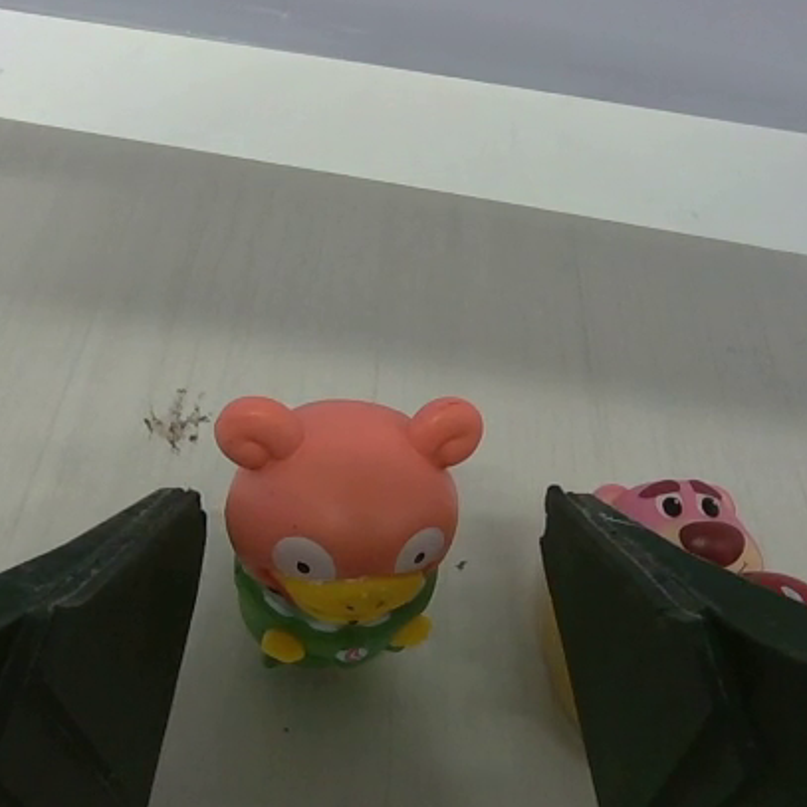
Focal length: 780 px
**Which way should a wrist camera swing, left or right, to re-center its view from the salmon toy @ 342,528 to the pink bear toy @ 698,522?**
Right.

**Bucketing x into two bins where bin 0 is the right half, which does the pink bear toy @ 698,522 fall in, column 0 or column 1?**
Column 0.

